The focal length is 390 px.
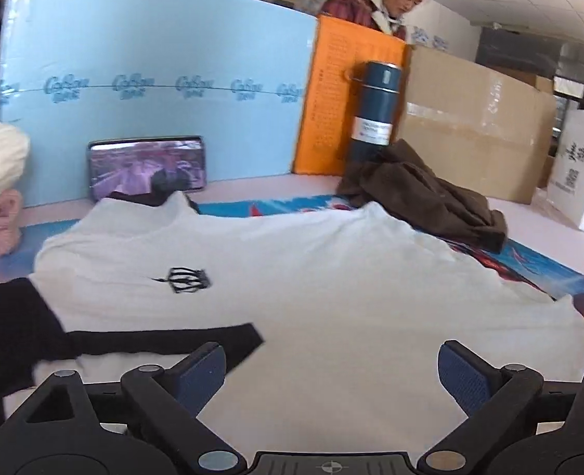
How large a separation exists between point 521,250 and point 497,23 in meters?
6.132

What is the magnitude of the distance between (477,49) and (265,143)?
639.3 cm

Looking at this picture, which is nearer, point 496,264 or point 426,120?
point 496,264

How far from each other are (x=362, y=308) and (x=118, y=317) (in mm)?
181

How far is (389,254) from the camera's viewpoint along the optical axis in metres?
0.403

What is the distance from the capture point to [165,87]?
46.7 cm

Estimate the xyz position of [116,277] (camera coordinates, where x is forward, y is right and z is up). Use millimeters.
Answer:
(279, -137, -29)

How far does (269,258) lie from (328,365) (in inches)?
5.76

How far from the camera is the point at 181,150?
0.505 metres

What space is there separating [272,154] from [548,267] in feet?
1.527

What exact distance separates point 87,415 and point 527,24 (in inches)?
246.37

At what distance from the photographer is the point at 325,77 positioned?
64.4cm

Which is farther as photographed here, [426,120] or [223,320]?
[426,120]

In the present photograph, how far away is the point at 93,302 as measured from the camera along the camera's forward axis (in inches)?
9.62

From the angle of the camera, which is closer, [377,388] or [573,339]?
[377,388]

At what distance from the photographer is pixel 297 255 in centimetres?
36.9

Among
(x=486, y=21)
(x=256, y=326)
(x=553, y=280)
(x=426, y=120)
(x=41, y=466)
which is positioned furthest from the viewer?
(x=486, y=21)

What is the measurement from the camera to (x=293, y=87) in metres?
0.612

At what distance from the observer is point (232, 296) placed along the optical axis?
0.286 meters

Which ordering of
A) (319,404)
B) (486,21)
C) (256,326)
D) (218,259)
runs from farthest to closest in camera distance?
(486,21), (218,259), (256,326), (319,404)

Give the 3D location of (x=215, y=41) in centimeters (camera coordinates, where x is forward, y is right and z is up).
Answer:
(48.5, -11.2, 27.1)

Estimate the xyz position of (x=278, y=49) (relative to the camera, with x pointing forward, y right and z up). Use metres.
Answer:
(0.560, -0.027, 0.293)

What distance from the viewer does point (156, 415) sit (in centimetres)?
7.3
